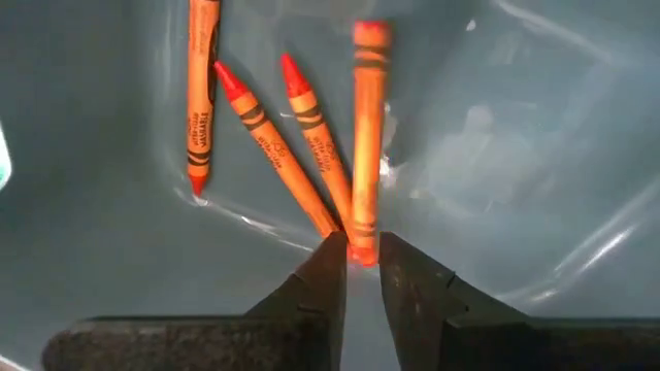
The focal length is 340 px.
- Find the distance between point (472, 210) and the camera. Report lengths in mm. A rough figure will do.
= 131
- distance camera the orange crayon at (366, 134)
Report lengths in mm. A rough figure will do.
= 103
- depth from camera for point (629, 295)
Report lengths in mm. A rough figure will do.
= 115
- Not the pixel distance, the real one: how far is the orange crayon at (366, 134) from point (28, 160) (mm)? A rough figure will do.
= 95
